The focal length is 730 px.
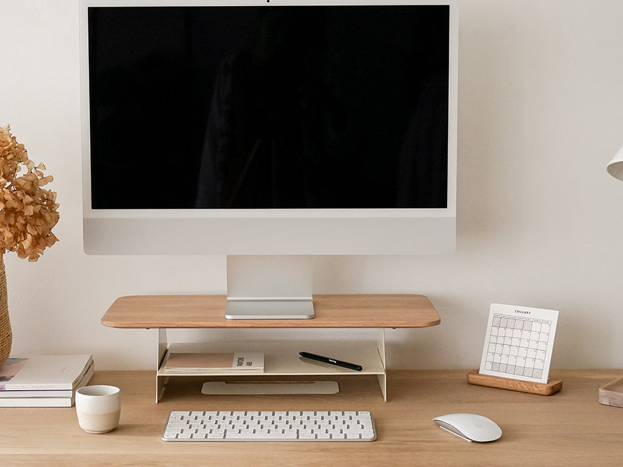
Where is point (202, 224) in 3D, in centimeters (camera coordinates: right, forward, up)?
(-22, 147, 2)

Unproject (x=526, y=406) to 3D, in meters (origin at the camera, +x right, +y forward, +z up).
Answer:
(0.41, 1.44, -0.33)

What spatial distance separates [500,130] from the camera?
1.65 meters

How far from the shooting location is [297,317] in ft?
4.78

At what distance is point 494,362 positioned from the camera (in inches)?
61.6

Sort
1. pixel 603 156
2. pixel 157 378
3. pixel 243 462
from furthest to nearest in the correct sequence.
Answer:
pixel 603 156
pixel 157 378
pixel 243 462

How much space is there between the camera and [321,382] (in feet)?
5.09

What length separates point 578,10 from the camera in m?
1.63

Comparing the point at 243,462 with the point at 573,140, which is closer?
the point at 243,462

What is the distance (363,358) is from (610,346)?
23.0 inches

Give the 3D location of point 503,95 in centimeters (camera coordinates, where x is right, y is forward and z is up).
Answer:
(42, 164, 30)

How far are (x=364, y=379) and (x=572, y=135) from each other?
702 millimetres

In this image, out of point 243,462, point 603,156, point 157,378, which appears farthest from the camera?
point 603,156

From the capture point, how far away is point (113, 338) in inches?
65.1

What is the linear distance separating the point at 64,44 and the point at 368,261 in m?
0.83

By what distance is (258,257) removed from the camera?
154cm

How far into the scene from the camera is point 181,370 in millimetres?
1430

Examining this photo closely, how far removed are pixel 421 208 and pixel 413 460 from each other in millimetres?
524

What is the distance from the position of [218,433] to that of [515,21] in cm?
107

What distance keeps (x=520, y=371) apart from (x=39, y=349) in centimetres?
106

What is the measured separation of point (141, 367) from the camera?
167 centimetres

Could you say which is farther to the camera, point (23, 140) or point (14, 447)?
point (23, 140)

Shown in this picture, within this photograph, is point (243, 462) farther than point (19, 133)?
No
